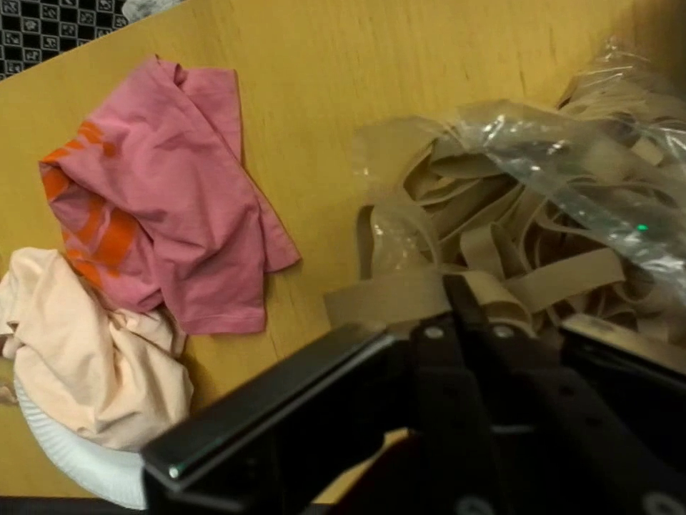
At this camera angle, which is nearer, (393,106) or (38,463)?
(393,106)

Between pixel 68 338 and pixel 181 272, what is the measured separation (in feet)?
0.39

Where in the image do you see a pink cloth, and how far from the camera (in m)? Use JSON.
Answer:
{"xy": [173, 194], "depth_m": 0.386}

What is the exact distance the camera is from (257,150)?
0.40 m

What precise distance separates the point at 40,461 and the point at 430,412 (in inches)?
27.43

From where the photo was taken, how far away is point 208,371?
49.5cm

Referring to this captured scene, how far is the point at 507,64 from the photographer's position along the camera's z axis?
328 millimetres

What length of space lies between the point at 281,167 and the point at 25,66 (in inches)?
18.43

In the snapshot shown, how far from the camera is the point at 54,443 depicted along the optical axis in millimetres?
588

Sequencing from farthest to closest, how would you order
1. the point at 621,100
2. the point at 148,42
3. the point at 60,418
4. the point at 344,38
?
the point at 60,418 > the point at 148,42 > the point at 344,38 > the point at 621,100

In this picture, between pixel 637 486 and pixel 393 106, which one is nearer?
pixel 637 486

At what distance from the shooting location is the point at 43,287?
43.8 centimetres

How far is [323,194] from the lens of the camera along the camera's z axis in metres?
0.40

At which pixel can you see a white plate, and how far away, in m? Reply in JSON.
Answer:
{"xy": [79, 462], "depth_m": 0.588}

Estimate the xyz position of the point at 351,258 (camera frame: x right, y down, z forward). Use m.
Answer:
(0.006, 0.001, 0.409)

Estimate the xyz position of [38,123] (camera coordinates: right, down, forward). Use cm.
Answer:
(-26.8, -11.8, 46.5)

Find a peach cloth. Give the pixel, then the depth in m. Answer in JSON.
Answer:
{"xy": [94, 357], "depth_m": 0.435}

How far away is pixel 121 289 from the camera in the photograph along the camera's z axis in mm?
433

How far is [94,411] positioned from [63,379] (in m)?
0.04

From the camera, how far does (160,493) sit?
0.08 m

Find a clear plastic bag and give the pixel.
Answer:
(651,235)
